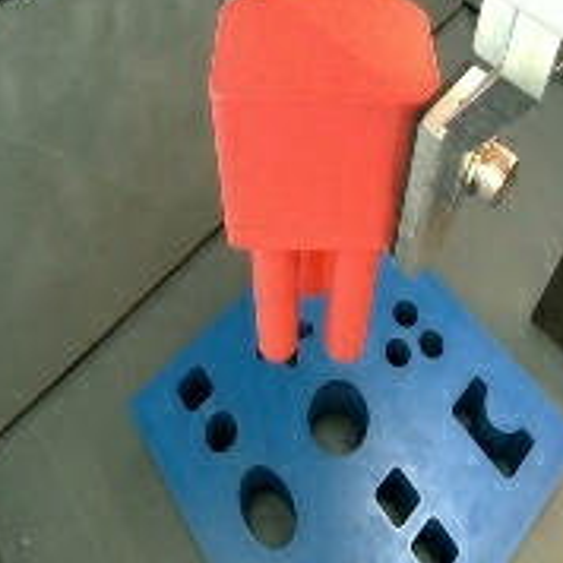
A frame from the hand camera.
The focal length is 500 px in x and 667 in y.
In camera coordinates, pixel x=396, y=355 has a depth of 383 millimetres.
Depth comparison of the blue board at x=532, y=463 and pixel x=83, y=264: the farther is pixel x=83, y=264.
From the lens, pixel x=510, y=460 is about 365 millimetres away.
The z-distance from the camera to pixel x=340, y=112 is 114 millimetres.
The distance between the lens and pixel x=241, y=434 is 347 millimetres.
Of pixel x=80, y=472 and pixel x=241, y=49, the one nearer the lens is pixel x=241, y=49.
